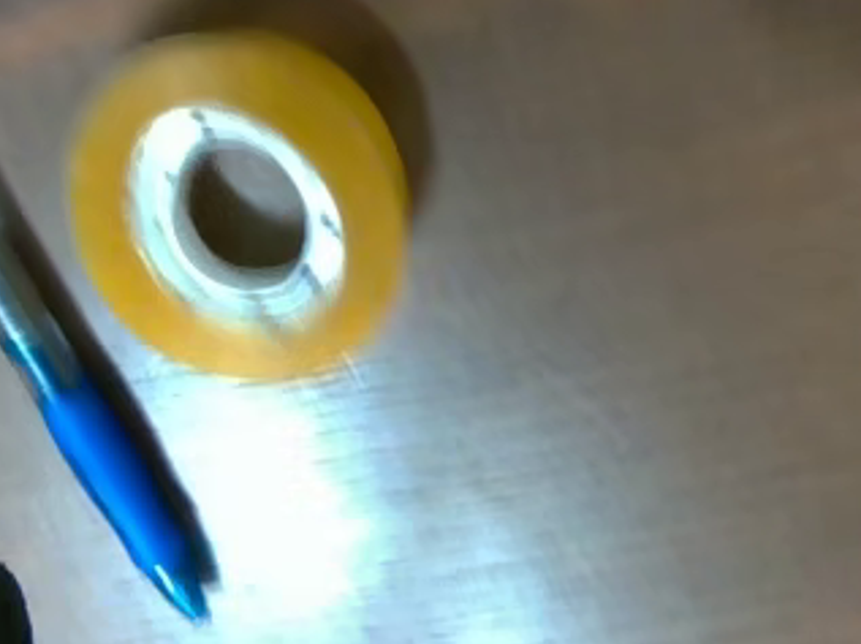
With the camera at the origin and axes x right, y down, z forward, what are the coordinates of the tape roll in metres?
-0.035, -0.033, 0.135
